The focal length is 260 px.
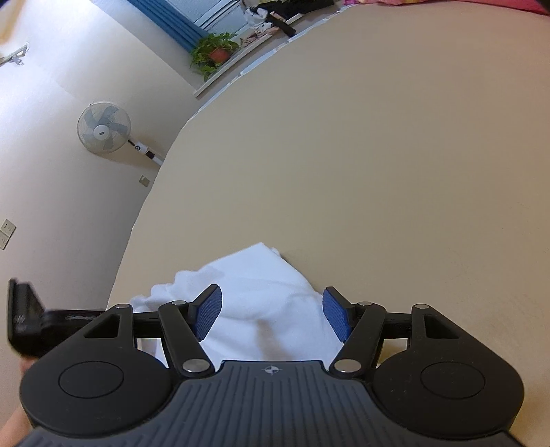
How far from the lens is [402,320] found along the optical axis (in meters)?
0.085

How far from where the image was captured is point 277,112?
0.547 meters

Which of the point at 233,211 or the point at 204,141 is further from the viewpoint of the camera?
the point at 204,141

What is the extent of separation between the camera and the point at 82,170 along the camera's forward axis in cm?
142.9

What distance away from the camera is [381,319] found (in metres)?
0.083

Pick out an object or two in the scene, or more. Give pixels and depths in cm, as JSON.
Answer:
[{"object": "potted plant", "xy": [214, 52], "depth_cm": 165.2}, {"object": "fan", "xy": [102, 127], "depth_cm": 140.1}, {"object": "beige sheet", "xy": [395, 155], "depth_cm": 27.0}]

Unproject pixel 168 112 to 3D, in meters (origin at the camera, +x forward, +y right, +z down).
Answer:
(1.692, -0.779, -0.896)

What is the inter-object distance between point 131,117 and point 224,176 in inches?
65.44

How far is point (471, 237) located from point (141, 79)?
2061 mm

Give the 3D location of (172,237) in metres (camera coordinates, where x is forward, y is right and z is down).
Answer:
(0.538, -0.219, 0.014)

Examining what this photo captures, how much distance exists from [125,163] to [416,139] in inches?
80.55

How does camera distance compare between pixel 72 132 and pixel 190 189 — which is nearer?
pixel 190 189

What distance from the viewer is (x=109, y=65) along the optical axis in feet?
4.399

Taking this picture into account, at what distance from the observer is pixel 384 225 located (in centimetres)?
23.5

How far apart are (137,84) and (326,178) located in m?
1.885

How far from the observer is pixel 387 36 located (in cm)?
45.4

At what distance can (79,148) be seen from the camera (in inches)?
56.58

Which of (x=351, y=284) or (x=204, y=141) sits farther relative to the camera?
(x=204, y=141)
